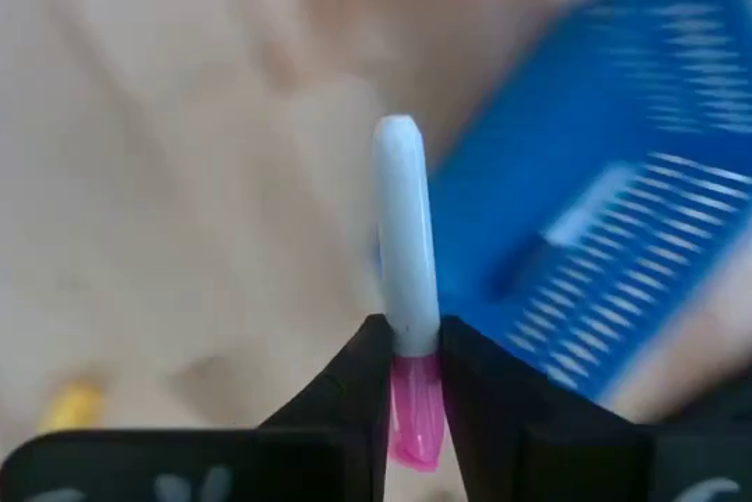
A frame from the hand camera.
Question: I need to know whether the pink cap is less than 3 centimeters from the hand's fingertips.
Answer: Yes

